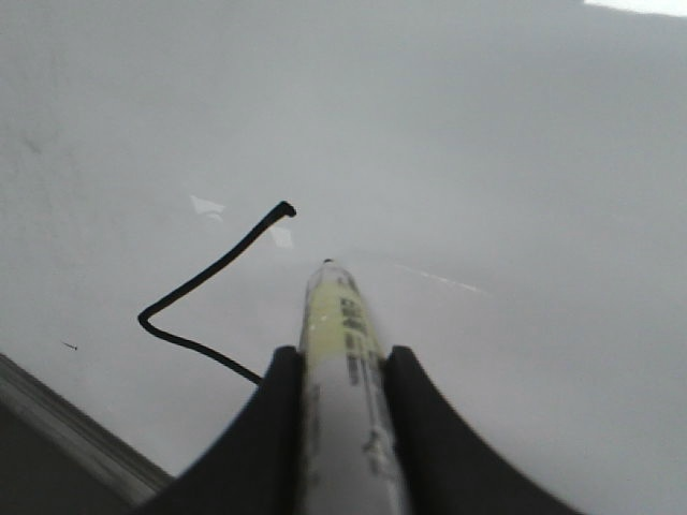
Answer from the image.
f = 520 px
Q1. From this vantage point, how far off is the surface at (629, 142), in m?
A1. I'd estimate 0.146 meters.

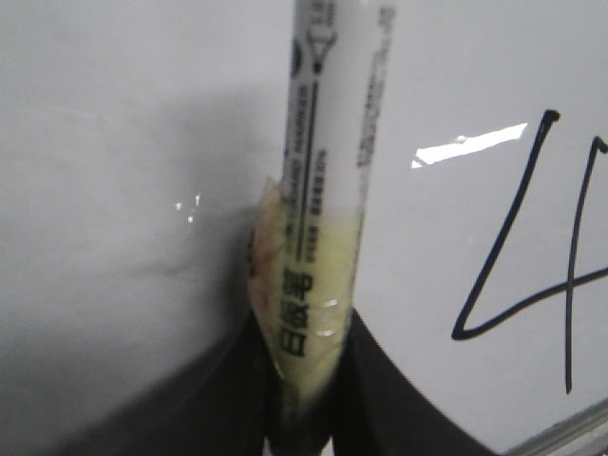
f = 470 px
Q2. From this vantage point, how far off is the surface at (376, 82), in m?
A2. I'd estimate 0.081 meters.

